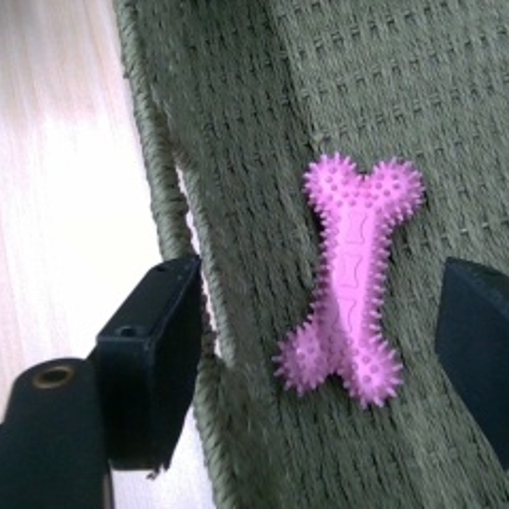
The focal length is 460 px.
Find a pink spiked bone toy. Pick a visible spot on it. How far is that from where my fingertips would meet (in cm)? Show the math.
Where the fingertips would meet: at (311, 281), depth ≈ 11.2 cm
Pink spiked bone toy: at (363, 204), depth ≈ 21.9 cm
Ahead = object depth - fingertip depth = 21.9 - 11.2 = 10.7 cm
Right of the fingertips ≈ 3.3 cm
Down from the fingertips ≈ -3.0 cm
Total distance = sqrt(ahead^2 + right^2 + down^2) = sqrt(10.7^2 + 3.3^2 + (-3.0)^2) = 11.6 cm
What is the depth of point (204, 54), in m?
0.280
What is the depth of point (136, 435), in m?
0.071
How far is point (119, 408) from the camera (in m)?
0.070
